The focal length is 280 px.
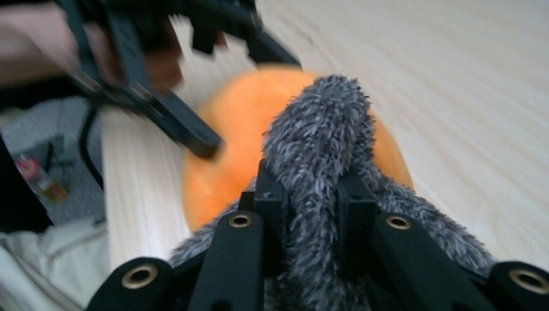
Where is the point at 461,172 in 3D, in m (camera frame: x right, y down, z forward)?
(0.144, 0.014, 0.215)

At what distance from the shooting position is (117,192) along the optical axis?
0.230m

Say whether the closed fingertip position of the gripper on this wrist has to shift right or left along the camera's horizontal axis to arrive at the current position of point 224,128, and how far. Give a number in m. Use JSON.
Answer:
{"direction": "left", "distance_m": 0.032}

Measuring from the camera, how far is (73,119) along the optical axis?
1417 mm

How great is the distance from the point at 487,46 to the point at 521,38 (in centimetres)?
4.4

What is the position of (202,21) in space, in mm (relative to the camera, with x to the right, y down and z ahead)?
(-45, -85, 178)

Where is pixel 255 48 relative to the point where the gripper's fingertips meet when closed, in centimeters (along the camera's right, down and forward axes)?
(-2.1, -7.6, 7.0)

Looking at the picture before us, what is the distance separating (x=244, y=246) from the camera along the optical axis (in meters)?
0.060

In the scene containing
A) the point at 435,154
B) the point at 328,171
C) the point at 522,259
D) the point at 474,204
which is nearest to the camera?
the point at 328,171

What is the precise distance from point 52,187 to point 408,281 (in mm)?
1328

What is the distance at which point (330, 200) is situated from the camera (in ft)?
0.257

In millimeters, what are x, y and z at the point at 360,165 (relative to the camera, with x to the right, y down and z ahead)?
(29, 3, 94)

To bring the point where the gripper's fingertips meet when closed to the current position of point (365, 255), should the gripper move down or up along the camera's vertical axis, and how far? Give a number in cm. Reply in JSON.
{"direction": "down", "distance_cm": 1.9}

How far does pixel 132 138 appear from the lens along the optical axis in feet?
0.888

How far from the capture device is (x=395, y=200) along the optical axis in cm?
9.2

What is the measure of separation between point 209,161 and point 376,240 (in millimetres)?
92

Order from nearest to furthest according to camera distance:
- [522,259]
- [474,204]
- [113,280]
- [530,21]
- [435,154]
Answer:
1. [113,280]
2. [522,259]
3. [474,204]
4. [435,154]
5. [530,21]

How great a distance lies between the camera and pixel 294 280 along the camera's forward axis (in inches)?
2.90

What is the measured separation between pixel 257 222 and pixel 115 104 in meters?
0.111

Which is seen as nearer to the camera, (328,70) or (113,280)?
(113,280)

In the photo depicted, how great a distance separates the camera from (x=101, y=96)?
0.135 meters

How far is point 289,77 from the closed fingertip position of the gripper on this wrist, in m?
0.049

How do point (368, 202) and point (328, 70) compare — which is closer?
point (368, 202)

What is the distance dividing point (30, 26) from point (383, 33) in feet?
1.187

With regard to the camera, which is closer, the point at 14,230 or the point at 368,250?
the point at 368,250

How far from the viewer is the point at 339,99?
3.64 inches

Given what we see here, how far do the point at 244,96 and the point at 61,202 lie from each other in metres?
1.273
